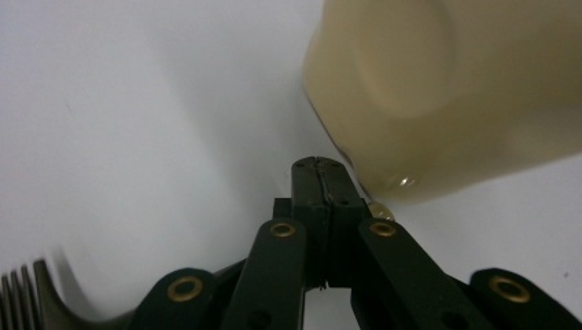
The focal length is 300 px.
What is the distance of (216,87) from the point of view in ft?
0.44

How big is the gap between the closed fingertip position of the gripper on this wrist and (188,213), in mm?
49

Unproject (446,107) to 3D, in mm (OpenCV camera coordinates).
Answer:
(38, -14, 71)

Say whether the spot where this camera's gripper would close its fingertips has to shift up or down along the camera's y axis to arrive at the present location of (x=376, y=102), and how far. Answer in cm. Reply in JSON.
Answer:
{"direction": "up", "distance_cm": 2.6}

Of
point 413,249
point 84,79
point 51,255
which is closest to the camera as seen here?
point 413,249

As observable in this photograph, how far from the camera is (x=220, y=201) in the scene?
11.8cm

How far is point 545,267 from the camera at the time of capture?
0.443 ft

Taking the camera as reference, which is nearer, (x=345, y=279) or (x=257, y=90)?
(x=345, y=279)

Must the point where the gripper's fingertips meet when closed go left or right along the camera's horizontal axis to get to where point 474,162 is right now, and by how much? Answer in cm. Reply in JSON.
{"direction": "right", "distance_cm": 3.7}

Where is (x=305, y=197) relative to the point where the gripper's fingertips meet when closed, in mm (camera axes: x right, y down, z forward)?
(-5, 2, -35)

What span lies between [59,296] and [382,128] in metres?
0.12

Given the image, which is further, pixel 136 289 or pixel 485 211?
pixel 485 211

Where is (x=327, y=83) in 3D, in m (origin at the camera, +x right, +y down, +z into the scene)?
(0.014, -0.031, 0.113)

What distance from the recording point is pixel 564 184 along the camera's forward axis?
6.04 inches

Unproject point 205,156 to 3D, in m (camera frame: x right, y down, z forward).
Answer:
(-0.035, -0.003, 0.123)

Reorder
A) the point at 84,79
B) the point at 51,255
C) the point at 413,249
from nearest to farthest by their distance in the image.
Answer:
the point at 413,249, the point at 51,255, the point at 84,79

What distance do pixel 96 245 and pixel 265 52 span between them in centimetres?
10.9

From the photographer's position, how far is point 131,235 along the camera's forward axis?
10.8 centimetres

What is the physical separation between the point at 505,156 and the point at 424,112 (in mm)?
21

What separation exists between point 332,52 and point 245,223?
0.07 m

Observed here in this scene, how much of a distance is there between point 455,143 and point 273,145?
0.07 m

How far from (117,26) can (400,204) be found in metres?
0.15

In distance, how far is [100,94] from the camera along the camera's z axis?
0.12 m

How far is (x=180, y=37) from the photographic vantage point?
14.0cm

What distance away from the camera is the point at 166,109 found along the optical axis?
0.416 ft

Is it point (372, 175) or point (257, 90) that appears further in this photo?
point (257, 90)

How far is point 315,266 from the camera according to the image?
7.5 centimetres
